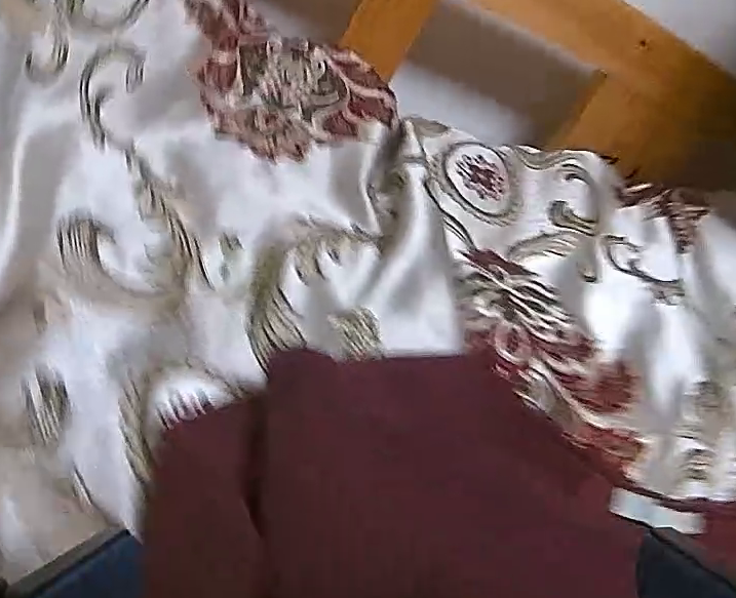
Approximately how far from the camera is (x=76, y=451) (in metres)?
0.23

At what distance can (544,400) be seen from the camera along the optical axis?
34.6cm

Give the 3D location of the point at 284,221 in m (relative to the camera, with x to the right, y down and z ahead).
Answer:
(-0.040, -0.038, 0.369)

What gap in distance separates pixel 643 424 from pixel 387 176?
0.638 feet

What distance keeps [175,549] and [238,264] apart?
0.16m

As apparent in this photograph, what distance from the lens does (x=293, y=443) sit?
0.26 metres

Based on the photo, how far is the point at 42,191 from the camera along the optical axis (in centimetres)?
30.3

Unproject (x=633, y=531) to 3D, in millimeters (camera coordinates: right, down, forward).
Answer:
(123, 107, 328)

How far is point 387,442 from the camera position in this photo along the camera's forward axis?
277 millimetres

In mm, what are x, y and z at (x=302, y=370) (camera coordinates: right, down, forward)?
(-24, 26, 276)

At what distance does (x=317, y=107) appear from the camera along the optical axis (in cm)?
45.6

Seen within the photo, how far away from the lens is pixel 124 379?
26.0cm

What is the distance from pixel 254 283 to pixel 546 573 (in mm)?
176

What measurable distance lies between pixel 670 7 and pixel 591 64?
124mm

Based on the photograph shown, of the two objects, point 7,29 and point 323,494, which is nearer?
point 323,494

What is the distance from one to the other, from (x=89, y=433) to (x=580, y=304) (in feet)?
0.92

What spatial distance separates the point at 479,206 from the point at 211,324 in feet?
0.68

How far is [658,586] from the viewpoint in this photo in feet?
0.41

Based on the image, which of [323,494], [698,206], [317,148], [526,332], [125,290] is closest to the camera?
[323,494]

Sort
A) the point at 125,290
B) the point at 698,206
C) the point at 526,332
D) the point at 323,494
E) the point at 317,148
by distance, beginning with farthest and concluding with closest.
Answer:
the point at 698,206, the point at 317,148, the point at 526,332, the point at 125,290, the point at 323,494

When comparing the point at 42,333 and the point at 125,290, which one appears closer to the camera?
the point at 42,333

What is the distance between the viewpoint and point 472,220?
44.6 centimetres

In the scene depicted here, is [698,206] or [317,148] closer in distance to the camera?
[317,148]
